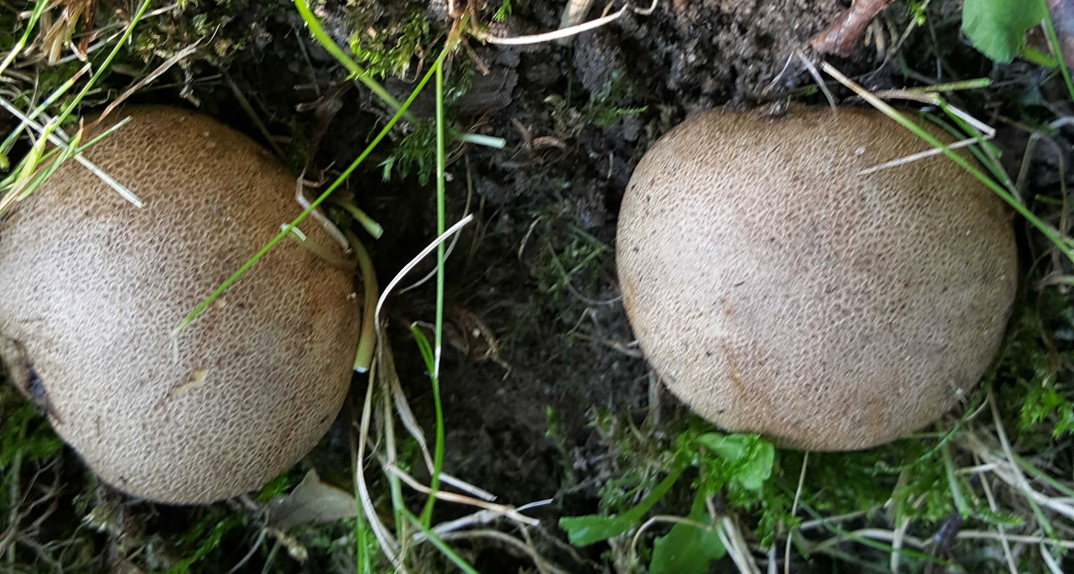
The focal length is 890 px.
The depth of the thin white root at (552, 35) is 5.7 inches.
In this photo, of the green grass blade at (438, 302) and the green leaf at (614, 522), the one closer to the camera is the green grass blade.
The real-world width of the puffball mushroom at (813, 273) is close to 2.6 inches.
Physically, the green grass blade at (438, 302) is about 3.3 inches in length.
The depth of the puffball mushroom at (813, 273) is 5.5 inches.
